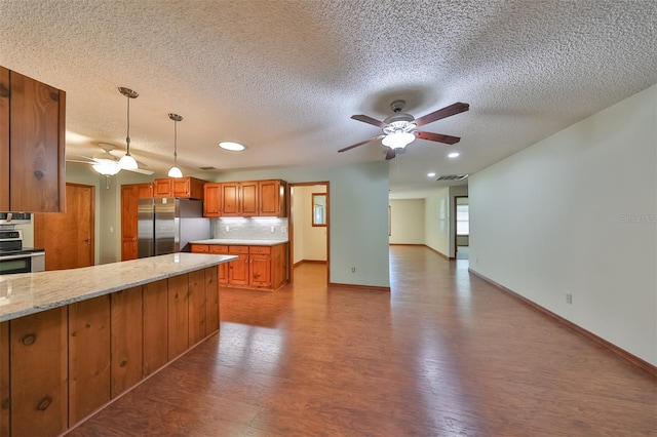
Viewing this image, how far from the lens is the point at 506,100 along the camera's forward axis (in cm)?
217

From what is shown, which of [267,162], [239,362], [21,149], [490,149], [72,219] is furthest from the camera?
[72,219]

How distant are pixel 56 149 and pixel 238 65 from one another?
47.5 inches

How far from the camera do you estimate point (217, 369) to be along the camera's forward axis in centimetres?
206

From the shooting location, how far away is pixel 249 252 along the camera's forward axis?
14.8 feet

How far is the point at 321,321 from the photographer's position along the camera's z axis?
9.92 feet

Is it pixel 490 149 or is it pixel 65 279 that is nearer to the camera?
pixel 65 279

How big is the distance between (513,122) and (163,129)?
415 cm

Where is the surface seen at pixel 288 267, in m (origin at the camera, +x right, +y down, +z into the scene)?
(-0.85, 1.05, 5.00)

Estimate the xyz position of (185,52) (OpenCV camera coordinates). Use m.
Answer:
(-0.95, -1.10, 1.54)

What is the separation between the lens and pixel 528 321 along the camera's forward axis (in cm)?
299

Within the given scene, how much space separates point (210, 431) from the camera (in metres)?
1.46

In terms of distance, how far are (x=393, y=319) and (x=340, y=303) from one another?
914mm

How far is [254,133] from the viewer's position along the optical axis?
298 centimetres

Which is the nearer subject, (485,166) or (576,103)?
(576,103)

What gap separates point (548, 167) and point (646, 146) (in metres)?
1.16

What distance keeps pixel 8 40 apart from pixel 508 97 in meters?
3.67

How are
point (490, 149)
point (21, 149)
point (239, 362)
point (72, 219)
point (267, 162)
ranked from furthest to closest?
point (72, 219), point (267, 162), point (490, 149), point (239, 362), point (21, 149)

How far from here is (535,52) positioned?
1.56 m

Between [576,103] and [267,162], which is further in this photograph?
[267,162]

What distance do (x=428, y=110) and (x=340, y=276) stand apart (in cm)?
329

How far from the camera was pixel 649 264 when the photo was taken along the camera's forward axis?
6.61ft

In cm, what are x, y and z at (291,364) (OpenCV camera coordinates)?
(-34, 133, 212)
